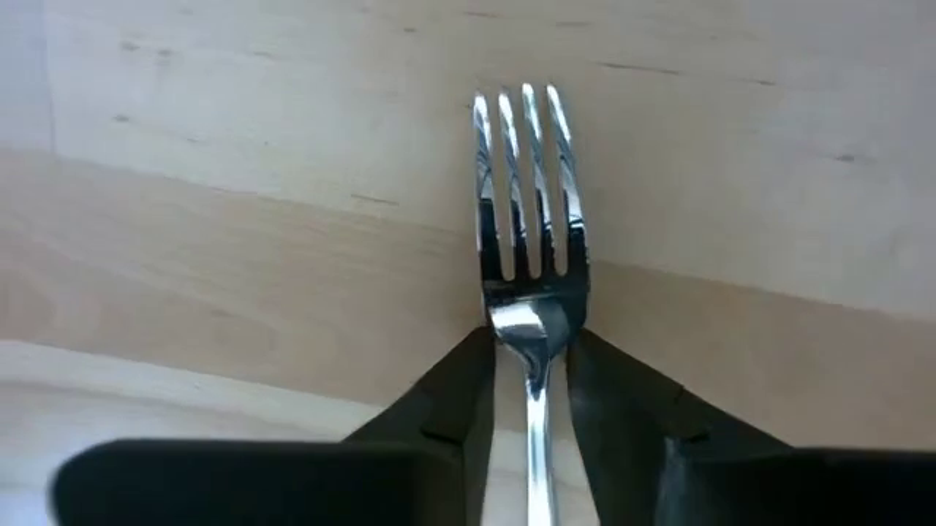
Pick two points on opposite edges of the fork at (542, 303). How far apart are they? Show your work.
True size: about 2.1 cm
Edges: (486, 310), (586, 298)
Apparent size = sqrt((586 - 486)^2 + (310 - 298)^2) = 101 px
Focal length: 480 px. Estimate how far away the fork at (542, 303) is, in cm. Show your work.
Distance = focal length * true size / apparent size = 480 * 2.1 / 101 = 10.0 cm
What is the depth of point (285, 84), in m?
0.09
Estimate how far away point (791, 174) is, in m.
0.09
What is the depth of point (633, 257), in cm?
10.0
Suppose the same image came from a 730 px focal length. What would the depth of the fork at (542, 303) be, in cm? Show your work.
Distance = focal length * true size / apparent size = 730 * 2.1 / 101 = 15.2 cm
